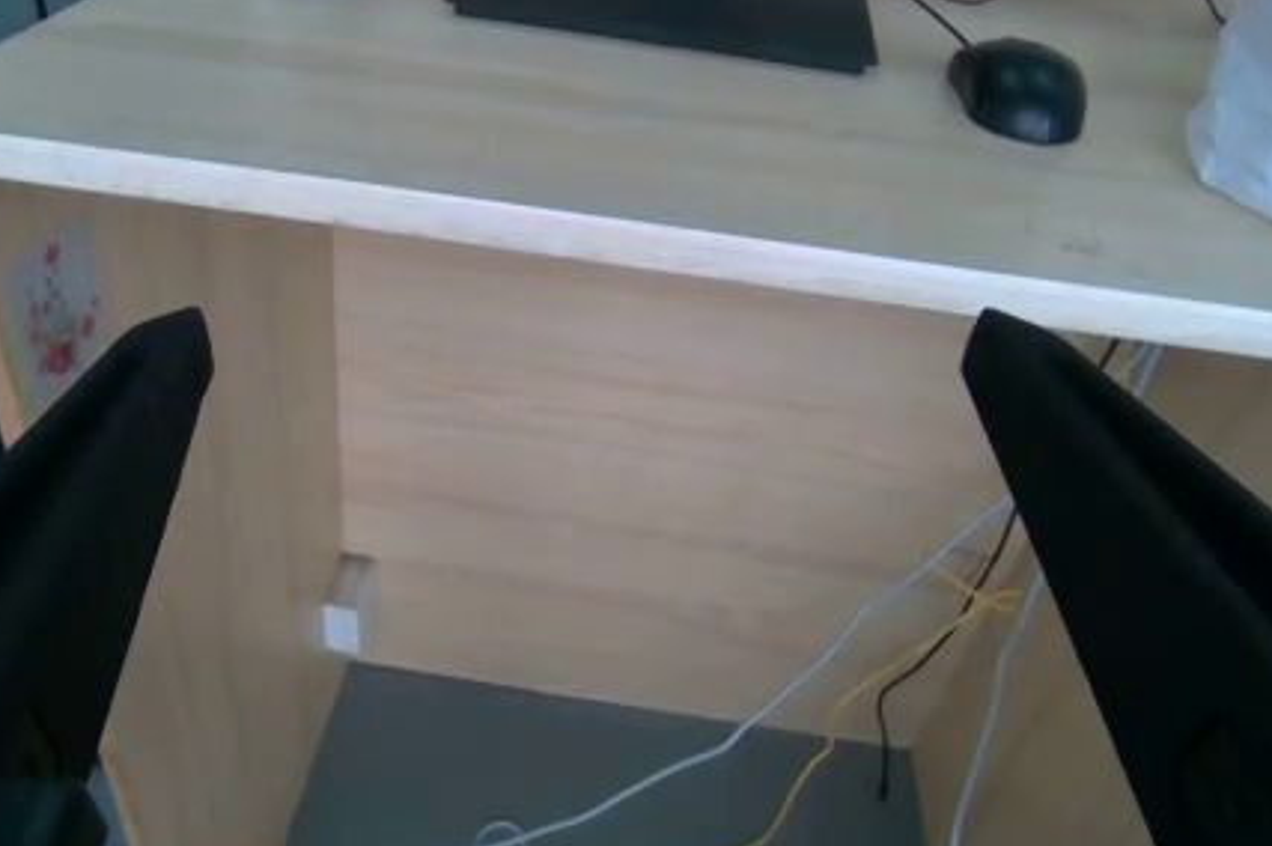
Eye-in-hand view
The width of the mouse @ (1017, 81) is 6.4cm.
